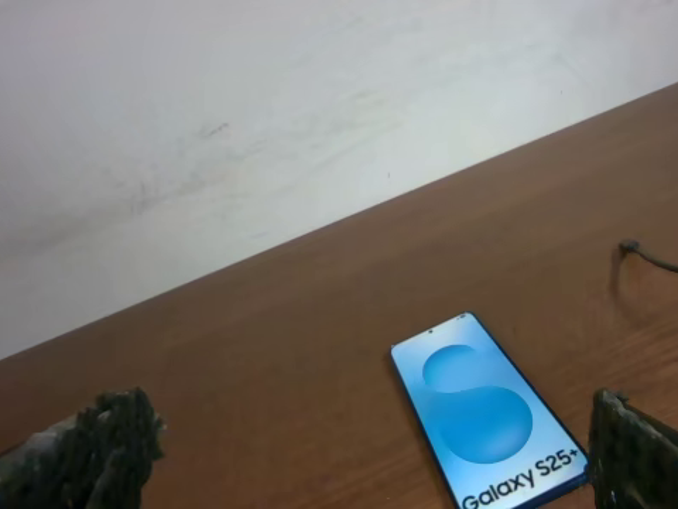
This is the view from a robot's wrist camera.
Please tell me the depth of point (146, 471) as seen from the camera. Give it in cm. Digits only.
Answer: 9.7
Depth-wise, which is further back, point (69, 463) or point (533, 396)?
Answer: point (533, 396)
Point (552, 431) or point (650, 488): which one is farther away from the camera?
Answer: point (552, 431)
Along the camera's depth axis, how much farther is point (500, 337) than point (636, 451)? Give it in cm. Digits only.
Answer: 26.3
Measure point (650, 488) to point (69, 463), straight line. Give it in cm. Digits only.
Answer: 9.4
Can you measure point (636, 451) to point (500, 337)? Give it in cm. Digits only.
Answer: 27.4
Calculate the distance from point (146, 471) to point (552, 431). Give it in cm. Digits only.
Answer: 22.9
